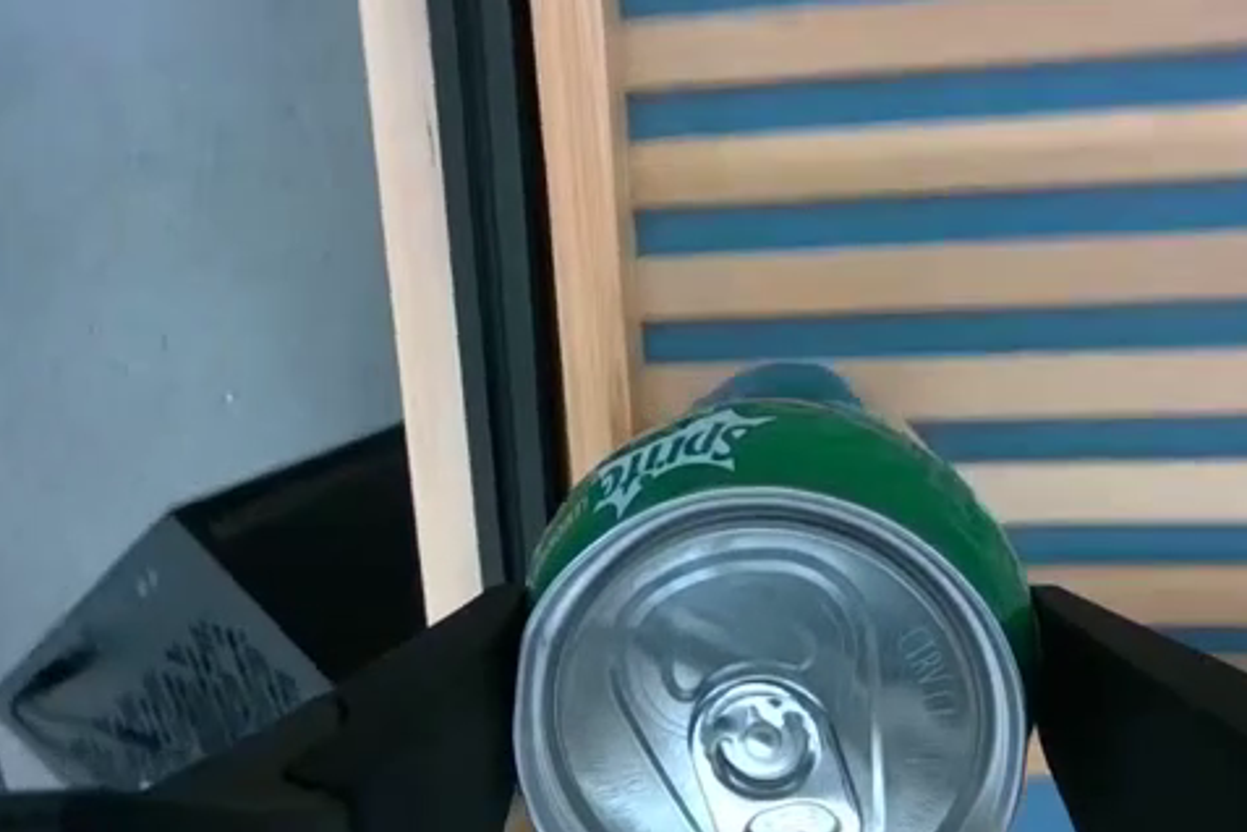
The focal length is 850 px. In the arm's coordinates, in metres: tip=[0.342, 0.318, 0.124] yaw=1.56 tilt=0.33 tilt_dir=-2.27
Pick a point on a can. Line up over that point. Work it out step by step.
Can: at (772, 728)
Going straight down, the gripper lands at: (779, 625)
Gap right in the picture ≈ 0.003 m
Gap up in the picture ≈ -0.003 m
Picture right, in the arm's axes = (cos(yaw), sin(yaw)) = (cos(1.56), sin(1.56)) = (0.011, 1.000)
Picture up, in the arm's axes = (-sin(yaw), cos(yaw)) = (-1.000, 0.011)
Move = gap right × picture right + gap up × picture up = 0.003 × (0.011, 1.000) + (-0.003) × (-1.000, 0.011) = (0.003, 0.003) m
Goal = tip + move = (0.342, 0.318) + (0.003, 0.003) = (0.345, 0.321) m
Distance to move = √(0.003² + 0.003²) = 0.004 m
Already lined up (within 0.02 m)? 0.004 < 0.02, so yes
